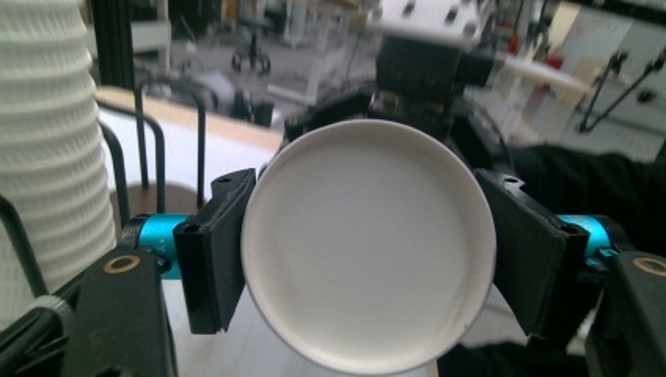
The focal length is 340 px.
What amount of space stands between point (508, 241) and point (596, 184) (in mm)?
289

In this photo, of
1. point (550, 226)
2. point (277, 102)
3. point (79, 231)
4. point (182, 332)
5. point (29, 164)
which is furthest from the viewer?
point (277, 102)

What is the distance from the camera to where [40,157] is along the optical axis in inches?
6.53

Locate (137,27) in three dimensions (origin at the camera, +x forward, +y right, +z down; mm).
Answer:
(2131, -1235, -1014)

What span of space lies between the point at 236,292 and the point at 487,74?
159 mm

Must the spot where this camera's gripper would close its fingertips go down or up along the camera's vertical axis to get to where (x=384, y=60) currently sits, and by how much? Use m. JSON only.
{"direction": "up", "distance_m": 0.073}

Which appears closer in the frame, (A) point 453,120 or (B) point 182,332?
(A) point 453,120

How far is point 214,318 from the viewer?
7.5cm

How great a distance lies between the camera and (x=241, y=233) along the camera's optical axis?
3.30 inches

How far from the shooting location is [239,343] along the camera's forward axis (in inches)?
9.95

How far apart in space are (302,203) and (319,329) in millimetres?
31

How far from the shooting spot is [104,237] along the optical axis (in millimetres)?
223

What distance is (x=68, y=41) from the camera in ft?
0.528

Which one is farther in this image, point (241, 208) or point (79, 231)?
point (79, 231)

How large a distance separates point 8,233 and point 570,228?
227mm

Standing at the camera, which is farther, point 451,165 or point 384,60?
point 384,60

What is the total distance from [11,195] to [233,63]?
10.818ft

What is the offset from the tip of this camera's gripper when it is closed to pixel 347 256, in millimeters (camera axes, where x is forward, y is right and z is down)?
(-33, -6, 9)

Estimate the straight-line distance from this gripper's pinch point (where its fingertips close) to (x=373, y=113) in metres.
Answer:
0.099

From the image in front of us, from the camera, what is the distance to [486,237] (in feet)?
0.262

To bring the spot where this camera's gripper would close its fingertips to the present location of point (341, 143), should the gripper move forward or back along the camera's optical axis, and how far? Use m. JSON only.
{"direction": "back", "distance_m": 0.031}

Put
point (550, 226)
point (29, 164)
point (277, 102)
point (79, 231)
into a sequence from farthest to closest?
point (277, 102) > point (79, 231) > point (29, 164) > point (550, 226)

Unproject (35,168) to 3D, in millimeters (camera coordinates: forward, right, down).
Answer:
(166, -146, -9)

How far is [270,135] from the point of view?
59.0 centimetres

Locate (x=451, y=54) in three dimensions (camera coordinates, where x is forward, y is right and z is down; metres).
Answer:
(0.163, 0.057, -0.065)

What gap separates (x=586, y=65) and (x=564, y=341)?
4.321 meters

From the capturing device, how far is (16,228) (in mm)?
164
